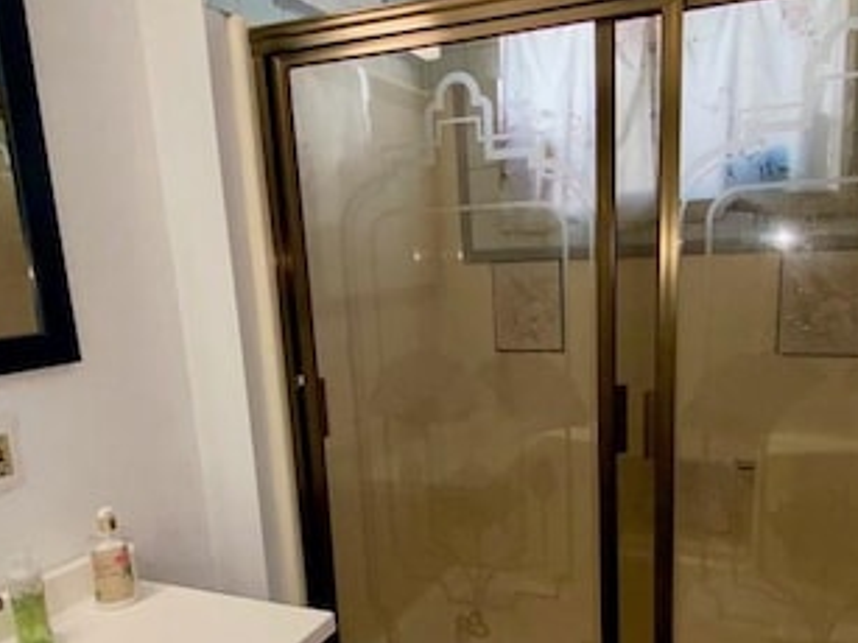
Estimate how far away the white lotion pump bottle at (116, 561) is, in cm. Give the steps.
Edges: (105, 506), (116, 604)
Physical span ≈ 17.8 cm
Apparent span = √((116 − 105)² + (604 − 506)²) = 99 px
Focal length ≈ 730 px
Distance from the camera = focal length × physical span ÷ apparent span = 730 × 17.8 ÷ 99 = 131.3 cm
